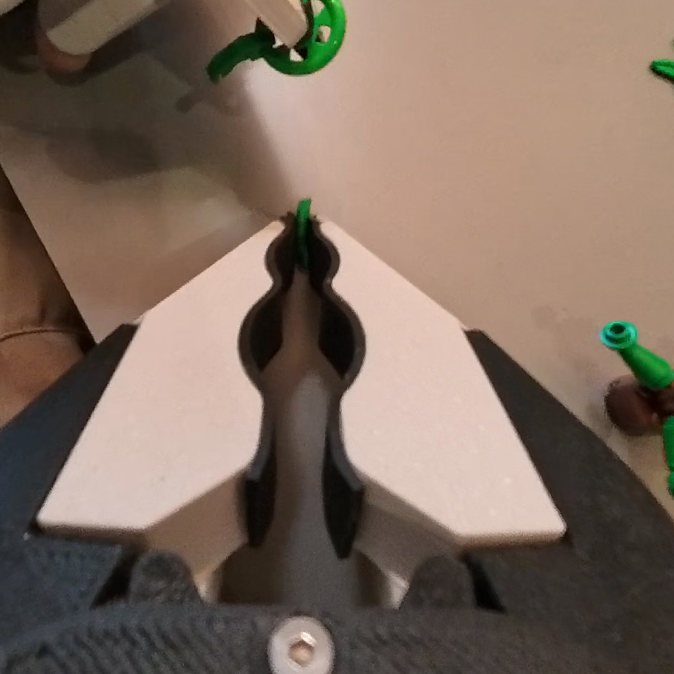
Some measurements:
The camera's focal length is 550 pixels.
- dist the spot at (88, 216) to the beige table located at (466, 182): 0.111 meters.
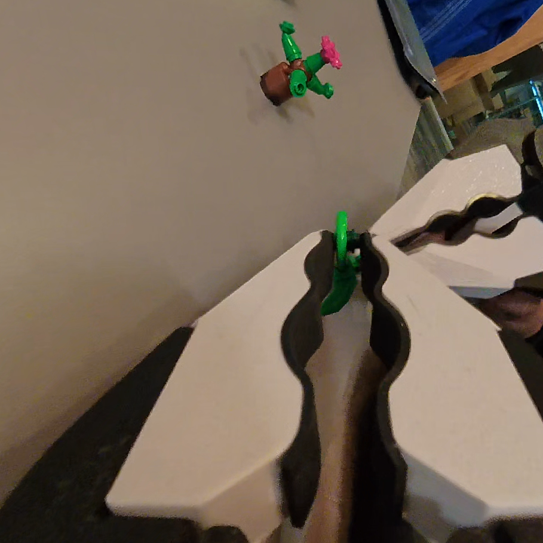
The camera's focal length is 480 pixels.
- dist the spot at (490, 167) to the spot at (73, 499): 0.193 meters.
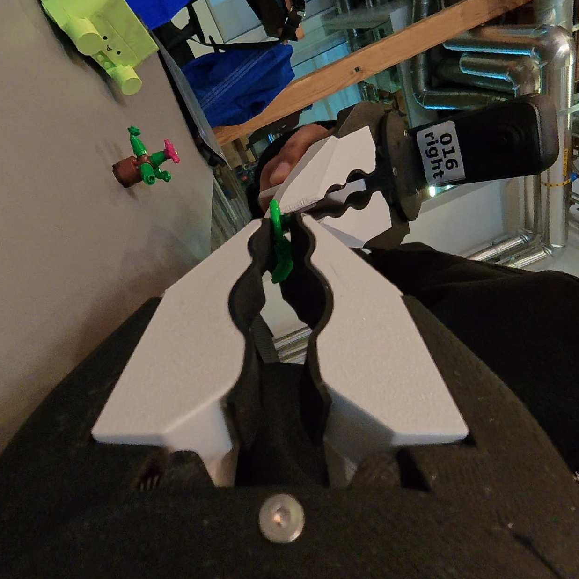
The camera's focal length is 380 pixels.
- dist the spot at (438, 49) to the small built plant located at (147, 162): 4.411 meters.
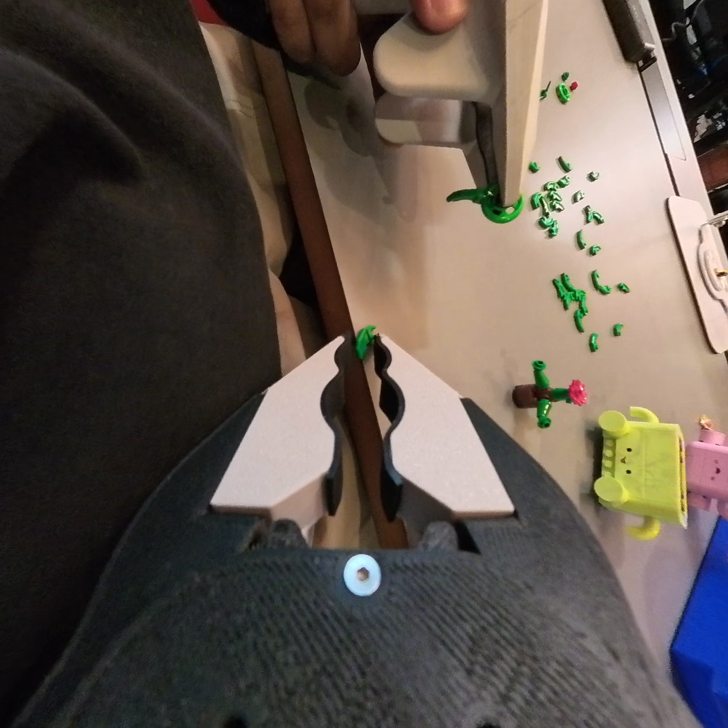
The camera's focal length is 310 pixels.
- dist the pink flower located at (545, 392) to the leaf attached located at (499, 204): 0.113 meters.
